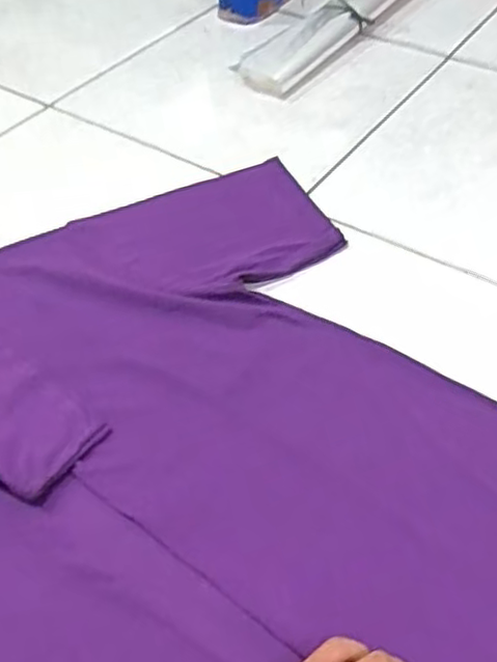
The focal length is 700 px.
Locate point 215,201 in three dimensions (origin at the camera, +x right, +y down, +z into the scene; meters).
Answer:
(-0.036, -0.143, 0.776)

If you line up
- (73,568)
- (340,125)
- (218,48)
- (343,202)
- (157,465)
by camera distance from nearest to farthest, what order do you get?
1. (73,568)
2. (157,465)
3. (343,202)
4. (340,125)
5. (218,48)

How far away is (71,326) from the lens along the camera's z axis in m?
0.67

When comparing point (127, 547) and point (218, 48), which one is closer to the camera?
point (127, 547)

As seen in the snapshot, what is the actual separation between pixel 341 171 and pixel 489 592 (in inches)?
18.88

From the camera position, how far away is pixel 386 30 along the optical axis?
3.145 feet

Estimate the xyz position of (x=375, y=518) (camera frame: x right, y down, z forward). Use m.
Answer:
(0.094, 0.139, 0.523)

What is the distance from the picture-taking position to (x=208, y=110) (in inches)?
35.15

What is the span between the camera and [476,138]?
0.80 metres

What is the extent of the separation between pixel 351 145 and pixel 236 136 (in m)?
0.15

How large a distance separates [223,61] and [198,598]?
2.310ft

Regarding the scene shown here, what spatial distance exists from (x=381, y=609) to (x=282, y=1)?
856mm

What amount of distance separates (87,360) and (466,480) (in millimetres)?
340

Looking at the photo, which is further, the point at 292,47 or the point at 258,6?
the point at 258,6

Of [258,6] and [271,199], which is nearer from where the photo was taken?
[271,199]

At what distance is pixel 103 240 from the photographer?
752 mm

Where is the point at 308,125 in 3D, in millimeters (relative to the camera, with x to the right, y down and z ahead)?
(75, -258, 867)

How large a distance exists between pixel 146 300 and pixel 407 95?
0.44 metres

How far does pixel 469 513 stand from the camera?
51.5 centimetres

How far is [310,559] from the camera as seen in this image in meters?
0.51

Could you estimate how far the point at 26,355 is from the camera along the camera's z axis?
0.65 meters

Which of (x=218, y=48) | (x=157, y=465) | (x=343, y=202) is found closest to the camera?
(x=157, y=465)

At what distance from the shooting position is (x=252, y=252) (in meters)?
0.71
